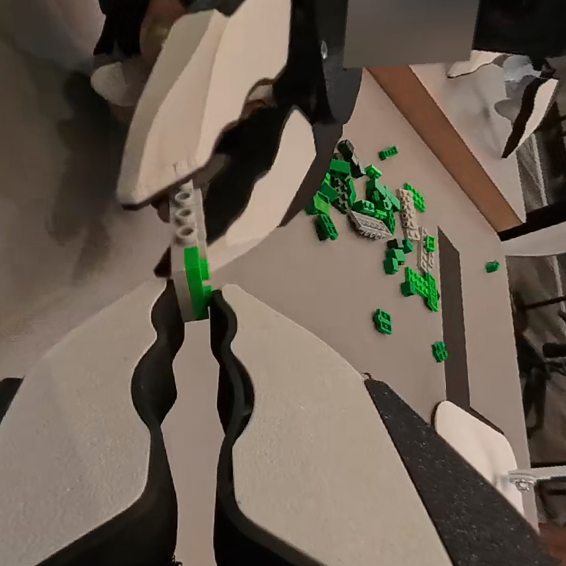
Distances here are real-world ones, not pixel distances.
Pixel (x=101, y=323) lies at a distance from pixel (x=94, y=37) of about 21.0 cm.
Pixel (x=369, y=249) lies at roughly 43.4 cm from the camera.
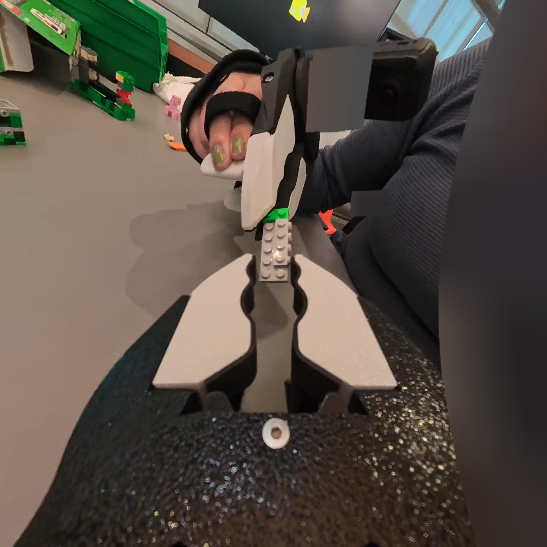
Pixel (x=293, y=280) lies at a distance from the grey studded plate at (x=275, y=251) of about 2.4 cm.
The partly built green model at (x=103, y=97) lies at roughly 34.6 cm from the camera.
